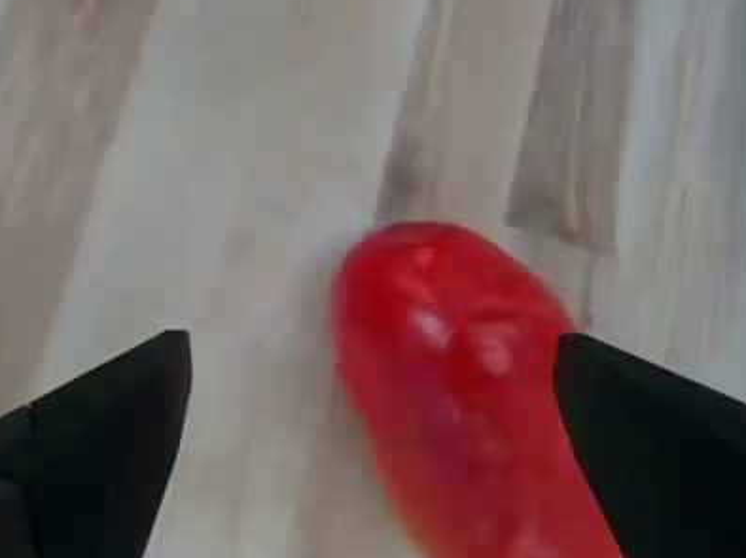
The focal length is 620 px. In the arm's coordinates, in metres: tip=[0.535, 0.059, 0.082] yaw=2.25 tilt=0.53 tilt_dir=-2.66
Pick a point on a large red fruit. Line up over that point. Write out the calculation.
Large red fruit: at (453, 322)
Going straight down, the gripper lands at: (333, 356)
Gap right in the picture: about 0.026 m
Gap up in the picture: about 0.008 m
Picture right, in the arm's axes = (cos(yaw), sin(yaw)) = (cos(2.25), sin(2.25)) = (-0.628, 0.778)
Picture up, in the arm's axes = (-sin(yaw), cos(yaw)) = (-0.778, -0.628)
Move = gap right * picture right + gap up * picture up = 0.026 * (-0.628, 0.778) + 0.008 * (-0.778, -0.628) = (-0.023, 0.015) m
Target = tip + move = (0.535, 0.059) + (-0.023, 0.015) = (0.512, 0.074) m
Length of the move = sqrt((-0.023)^2 + 0.015^2) = 0.027 m
Lined up before moving (within 0.02 m)? 0.027 >= 0.02, so no
